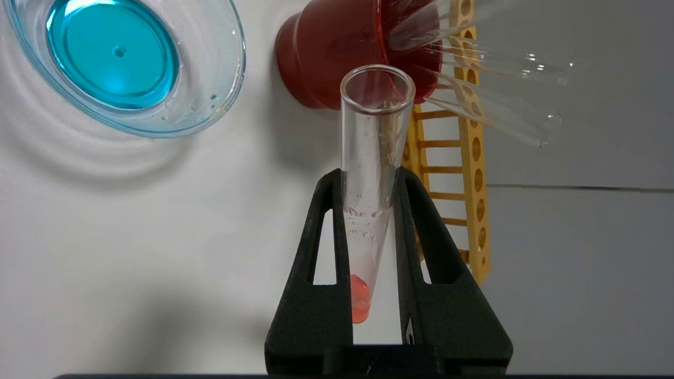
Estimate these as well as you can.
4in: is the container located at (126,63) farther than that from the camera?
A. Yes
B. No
A
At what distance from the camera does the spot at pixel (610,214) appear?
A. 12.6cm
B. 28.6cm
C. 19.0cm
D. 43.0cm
D
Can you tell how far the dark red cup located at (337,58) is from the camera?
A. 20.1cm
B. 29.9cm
A
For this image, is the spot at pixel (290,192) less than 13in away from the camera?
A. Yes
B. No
A
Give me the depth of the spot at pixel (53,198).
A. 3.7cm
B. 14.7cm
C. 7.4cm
B
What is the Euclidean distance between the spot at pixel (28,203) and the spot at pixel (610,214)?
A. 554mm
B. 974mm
A
